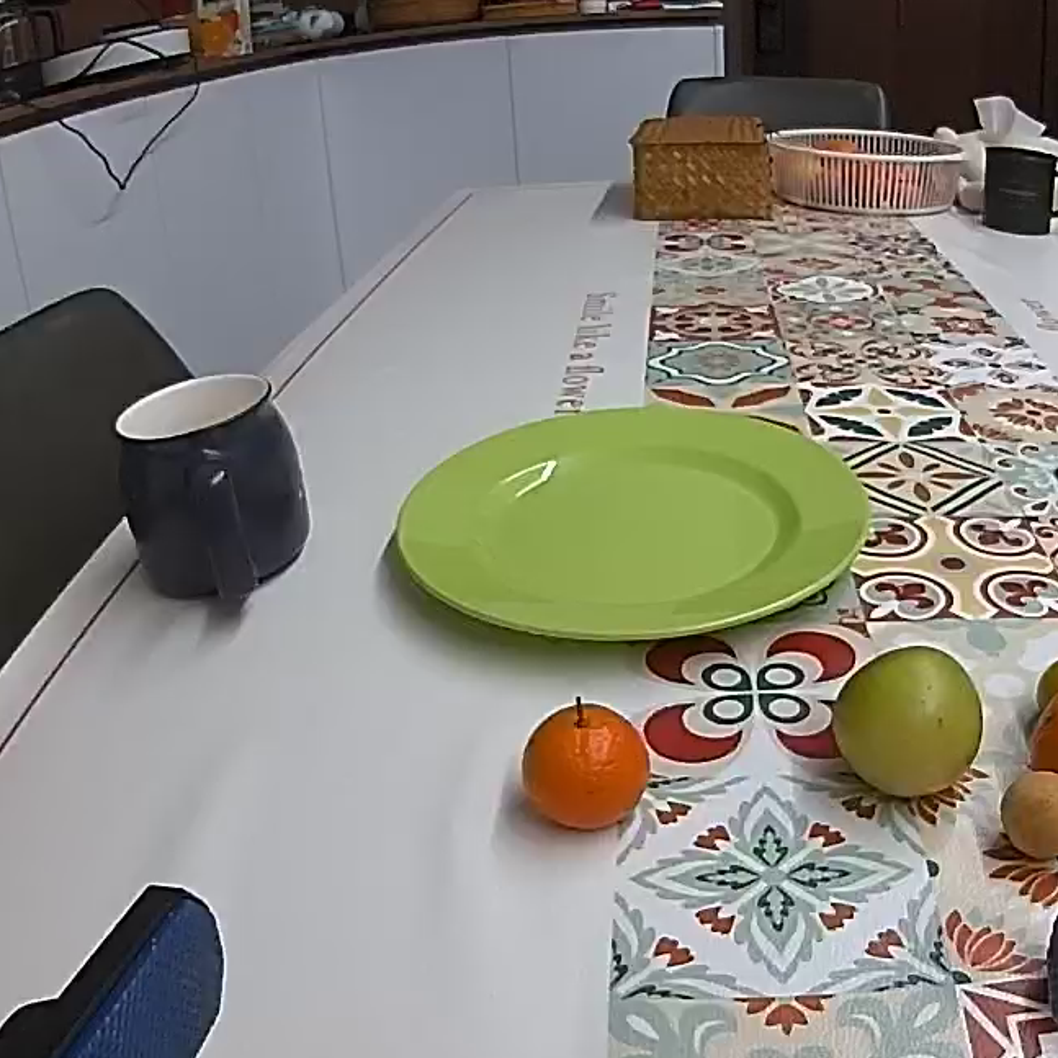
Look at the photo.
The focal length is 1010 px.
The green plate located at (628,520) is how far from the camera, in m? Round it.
0.49 m
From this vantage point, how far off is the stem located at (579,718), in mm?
317 mm
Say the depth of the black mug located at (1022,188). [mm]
1020 mm
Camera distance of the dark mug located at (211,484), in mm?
401 mm
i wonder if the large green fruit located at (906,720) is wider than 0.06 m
no
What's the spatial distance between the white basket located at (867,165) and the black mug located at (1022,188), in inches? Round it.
7 in
